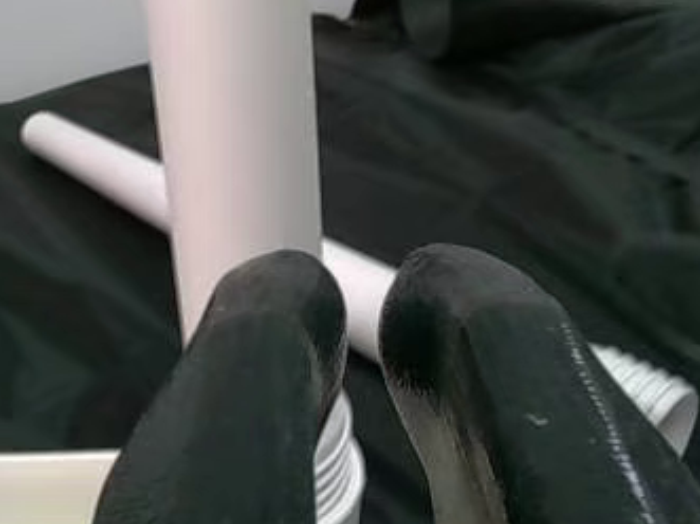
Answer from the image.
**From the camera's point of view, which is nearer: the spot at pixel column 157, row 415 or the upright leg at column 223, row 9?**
the spot at pixel column 157, row 415

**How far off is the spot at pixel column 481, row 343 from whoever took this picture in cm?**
7.3 centimeters

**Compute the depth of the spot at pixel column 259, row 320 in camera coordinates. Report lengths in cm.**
7.9 centimeters

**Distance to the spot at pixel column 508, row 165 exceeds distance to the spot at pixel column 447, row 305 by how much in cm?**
39.4 centimeters

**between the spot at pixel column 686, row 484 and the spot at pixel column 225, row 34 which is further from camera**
the spot at pixel column 225, row 34

